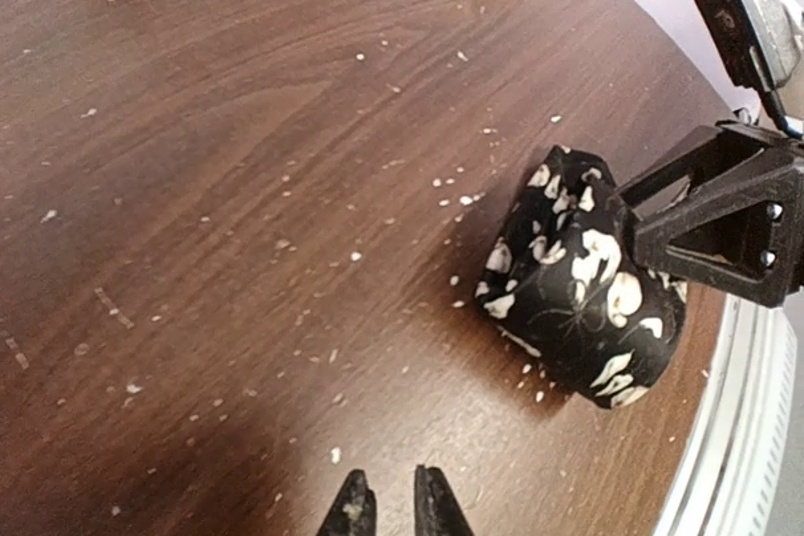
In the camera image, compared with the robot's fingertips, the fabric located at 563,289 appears higher.
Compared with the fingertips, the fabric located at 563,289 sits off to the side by 54 mm right.
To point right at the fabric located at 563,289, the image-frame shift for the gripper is up.
